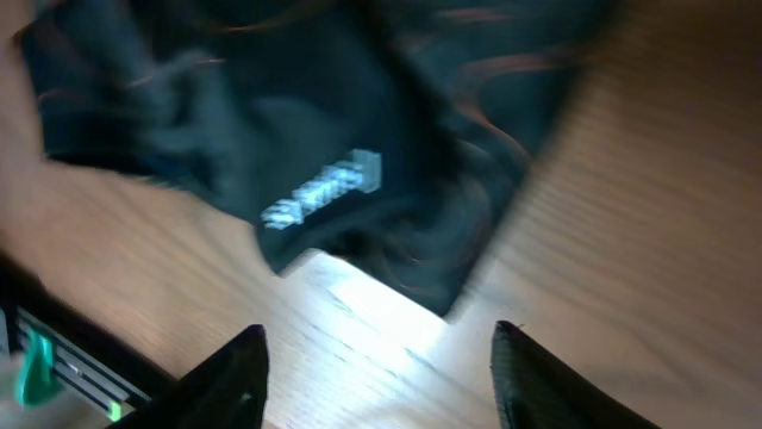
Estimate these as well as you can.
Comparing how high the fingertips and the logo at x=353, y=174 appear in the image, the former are lower.
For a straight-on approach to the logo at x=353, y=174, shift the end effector 1.0 cm left and 2.0 cm up.
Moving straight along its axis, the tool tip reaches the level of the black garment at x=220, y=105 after 9.7 cm.
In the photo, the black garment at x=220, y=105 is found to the left of the gripper.
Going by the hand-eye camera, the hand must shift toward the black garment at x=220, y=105 up.
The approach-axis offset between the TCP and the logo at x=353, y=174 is 7.7 cm.
